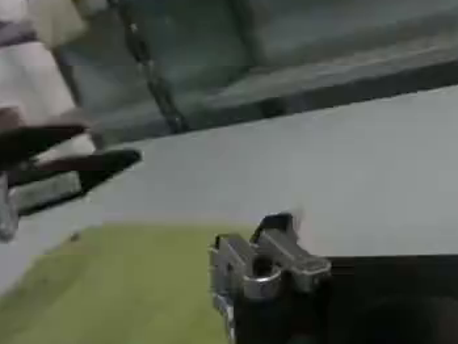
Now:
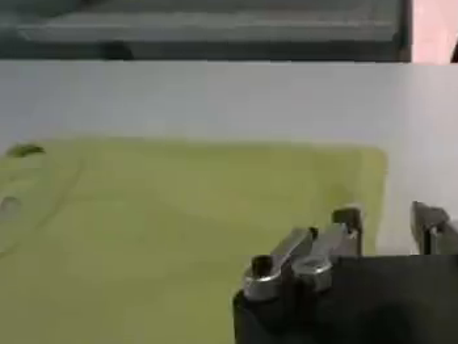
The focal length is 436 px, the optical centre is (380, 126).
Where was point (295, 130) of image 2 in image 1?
out of view
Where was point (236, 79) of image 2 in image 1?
[400, 112]
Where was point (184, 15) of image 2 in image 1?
[326, 63]
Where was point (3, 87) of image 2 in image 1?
[221, 150]
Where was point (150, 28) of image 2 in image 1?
[302, 80]
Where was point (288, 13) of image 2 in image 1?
[417, 42]
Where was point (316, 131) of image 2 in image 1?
out of view
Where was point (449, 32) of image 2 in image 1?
out of view
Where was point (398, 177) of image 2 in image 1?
out of view
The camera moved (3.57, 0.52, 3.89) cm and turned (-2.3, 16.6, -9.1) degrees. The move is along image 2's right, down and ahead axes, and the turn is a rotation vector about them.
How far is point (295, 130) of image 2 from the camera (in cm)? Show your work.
Same point in image 1: out of view, so can't triangulate
Depth ≈ 37.8 cm
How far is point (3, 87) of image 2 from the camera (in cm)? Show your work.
Same point in image 1: (221, 150)
Lens distortion: too large to triangulate
Depth ≈ 48.2 cm
